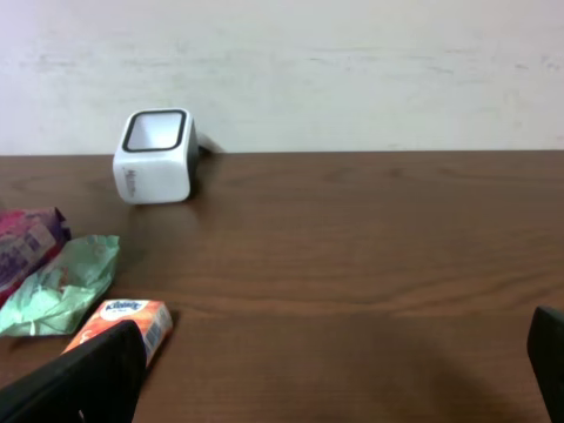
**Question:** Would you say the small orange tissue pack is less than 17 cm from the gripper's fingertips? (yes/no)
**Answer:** no

